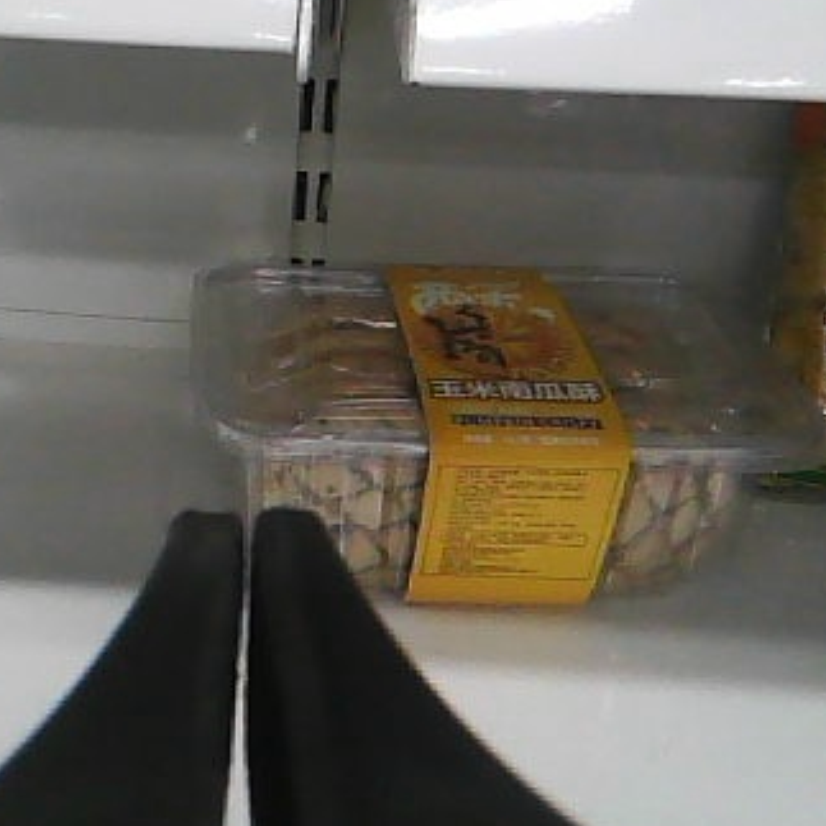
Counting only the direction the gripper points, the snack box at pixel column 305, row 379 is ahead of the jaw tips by 349 mm.
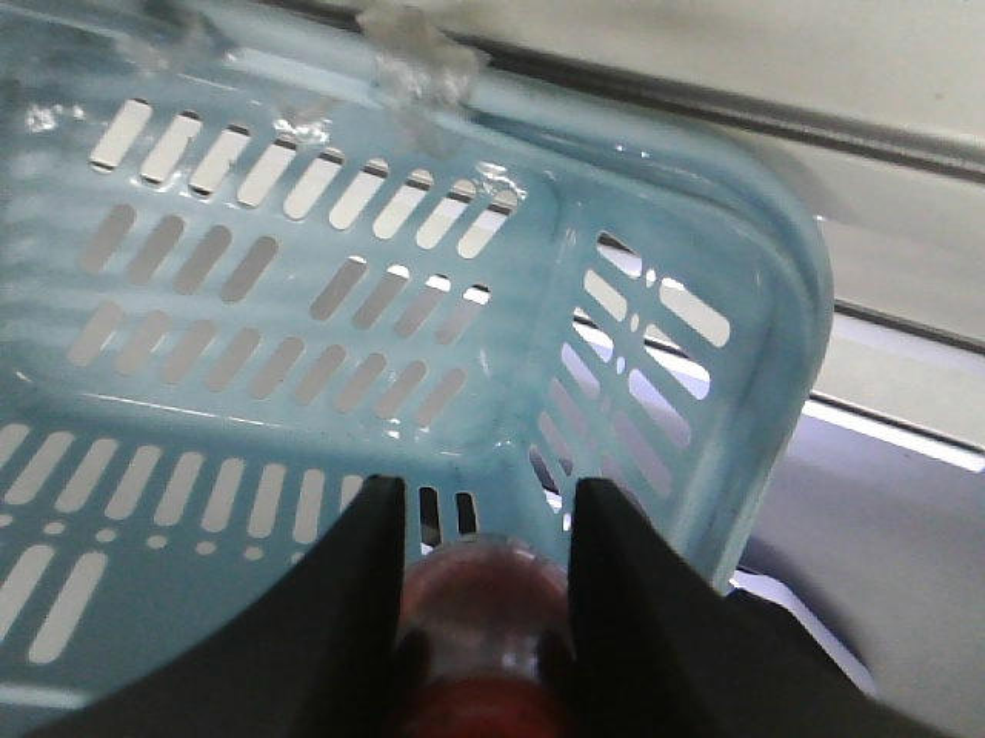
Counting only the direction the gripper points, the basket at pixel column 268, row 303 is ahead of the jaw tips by 179 mm.
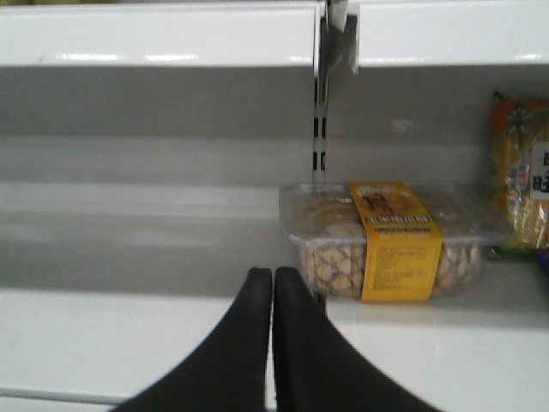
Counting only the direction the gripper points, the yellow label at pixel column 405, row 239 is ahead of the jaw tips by 266 mm.
